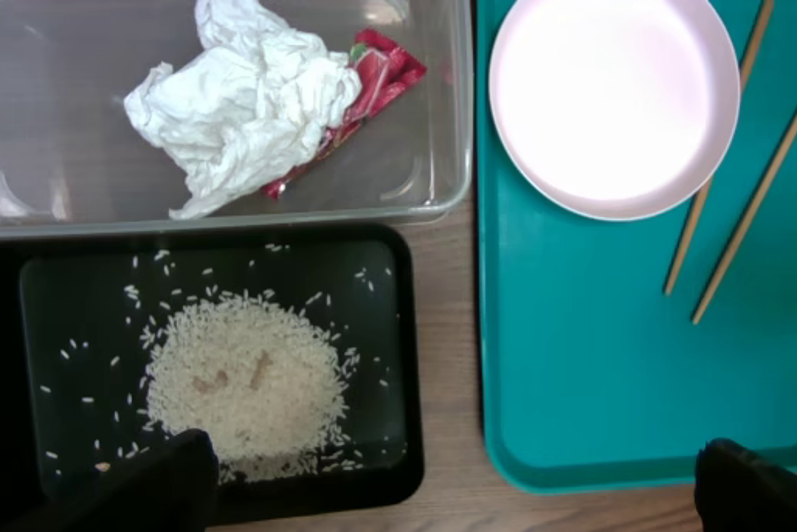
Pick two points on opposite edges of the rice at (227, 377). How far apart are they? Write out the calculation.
Real size: about 13.1 cm
Edges: (166, 341), (330, 439)
Apparent size = sqrt((330 - 166)^2 + (439 - 341)^2) = 191 px
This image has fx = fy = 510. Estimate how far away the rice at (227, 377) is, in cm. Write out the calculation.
Distance from the camera = focal length * real size / apparent size = 510 * 13.1 / 191 = 35.0 cm
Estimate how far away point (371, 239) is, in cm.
35.8
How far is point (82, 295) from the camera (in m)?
0.335
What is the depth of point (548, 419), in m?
0.383
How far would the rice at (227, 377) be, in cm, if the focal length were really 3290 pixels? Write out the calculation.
Distance from the camera = focal length * real size / apparent size = 3290 * 13.1 / 191 = 225.6 cm
